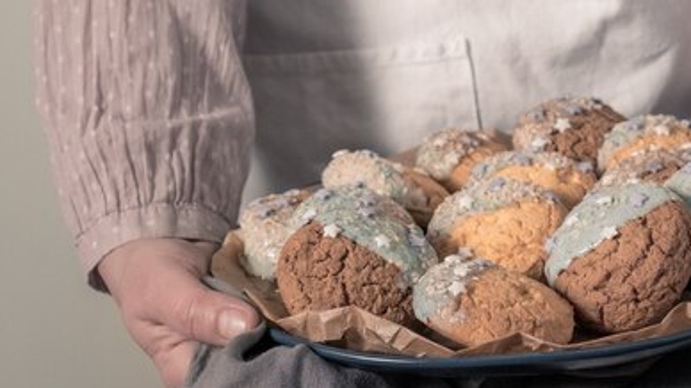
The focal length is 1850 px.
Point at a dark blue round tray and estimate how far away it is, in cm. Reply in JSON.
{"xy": [565, 356], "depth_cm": 87.1}
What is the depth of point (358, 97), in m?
1.230
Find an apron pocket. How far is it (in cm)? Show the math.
Position in the image: (353, 105)
Edges: (257, 130), (472, 73)
Size in the image = sqrt((472 - 257)^2 + (130 - 73)^2) = 222 px
True size ≈ 14.9 cm
Distance from the camera = focal length * true size / size in the image = 1850 * 14.9 / 222 = 124.2 cm
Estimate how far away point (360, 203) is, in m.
0.981
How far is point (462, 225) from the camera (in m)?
0.994
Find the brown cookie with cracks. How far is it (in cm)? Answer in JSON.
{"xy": [634, 271], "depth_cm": 92.2}
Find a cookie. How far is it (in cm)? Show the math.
Position in the image: (353, 255)
Edges: (282, 250), (435, 262)
Size in the image = sqrt((435 - 282)^2 + (262 - 250)^2) = 153 px
True size ≈ 7.9 cm
Distance from the camera = focal length * true size / size in the image = 1850 * 7.9 / 153 = 95.5 cm
